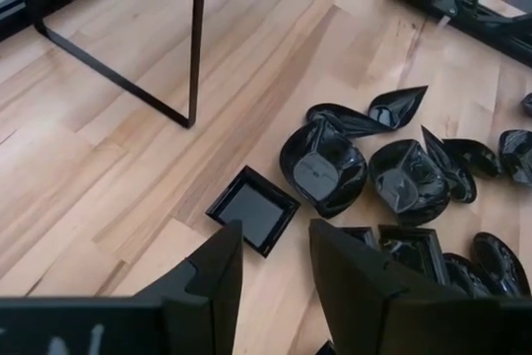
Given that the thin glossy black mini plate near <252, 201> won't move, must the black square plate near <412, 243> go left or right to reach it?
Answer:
Left
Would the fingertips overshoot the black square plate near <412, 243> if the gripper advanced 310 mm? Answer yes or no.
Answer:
Yes
